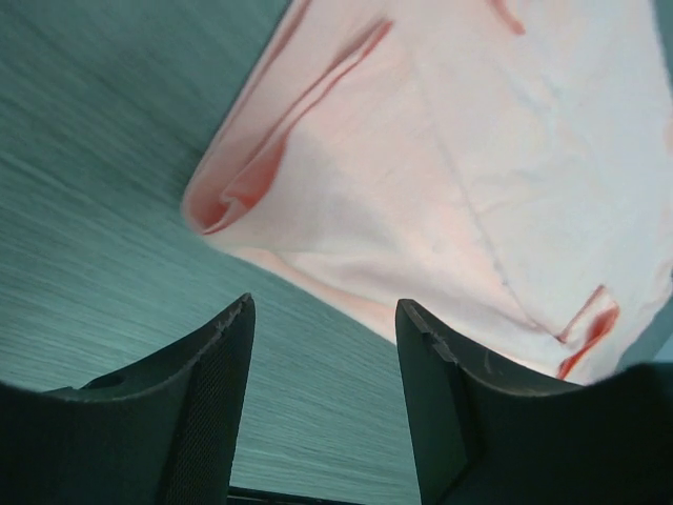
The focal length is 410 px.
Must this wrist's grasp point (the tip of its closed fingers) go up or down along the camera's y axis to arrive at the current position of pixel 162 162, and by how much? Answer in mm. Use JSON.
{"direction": "up", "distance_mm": 57}

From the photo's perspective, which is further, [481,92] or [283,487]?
[283,487]

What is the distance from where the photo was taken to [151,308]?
194mm

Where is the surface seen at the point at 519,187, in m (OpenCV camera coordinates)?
(0.137, -0.050, 0.309)

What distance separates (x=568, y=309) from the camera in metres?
0.443

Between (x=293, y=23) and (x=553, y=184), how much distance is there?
0.824 ft

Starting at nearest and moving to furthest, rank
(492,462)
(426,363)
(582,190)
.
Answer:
(492,462)
(426,363)
(582,190)

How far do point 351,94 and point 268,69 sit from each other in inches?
1.76

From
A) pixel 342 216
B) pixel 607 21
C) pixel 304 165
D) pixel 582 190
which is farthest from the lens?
pixel 582 190

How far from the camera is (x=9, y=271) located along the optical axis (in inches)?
6.20

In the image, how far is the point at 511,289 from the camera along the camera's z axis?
0.360m

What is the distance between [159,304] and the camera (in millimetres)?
195

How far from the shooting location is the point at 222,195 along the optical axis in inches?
7.39

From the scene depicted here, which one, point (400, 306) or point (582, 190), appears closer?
point (400, 306)

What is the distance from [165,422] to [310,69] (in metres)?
0.167

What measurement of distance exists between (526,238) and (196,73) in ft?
0.928

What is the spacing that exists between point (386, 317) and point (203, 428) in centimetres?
20.8

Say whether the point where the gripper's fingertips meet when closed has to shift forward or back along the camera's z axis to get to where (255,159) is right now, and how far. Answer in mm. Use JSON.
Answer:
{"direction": "forward", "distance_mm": 39}

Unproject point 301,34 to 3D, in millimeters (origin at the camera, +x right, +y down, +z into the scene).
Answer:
(-16, -97, 181)

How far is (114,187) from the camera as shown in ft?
0.544

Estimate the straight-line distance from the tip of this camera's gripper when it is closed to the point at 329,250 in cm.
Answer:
8.4

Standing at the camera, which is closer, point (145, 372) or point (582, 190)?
point (145, 372)

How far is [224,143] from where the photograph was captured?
0.182 m

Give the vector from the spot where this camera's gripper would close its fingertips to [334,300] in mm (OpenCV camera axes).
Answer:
(2, 10, 105)

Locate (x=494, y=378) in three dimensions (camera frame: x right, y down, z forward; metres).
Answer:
(0.029, 0.023, 0.077)

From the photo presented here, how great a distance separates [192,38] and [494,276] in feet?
0.896

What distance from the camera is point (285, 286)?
0.232 m
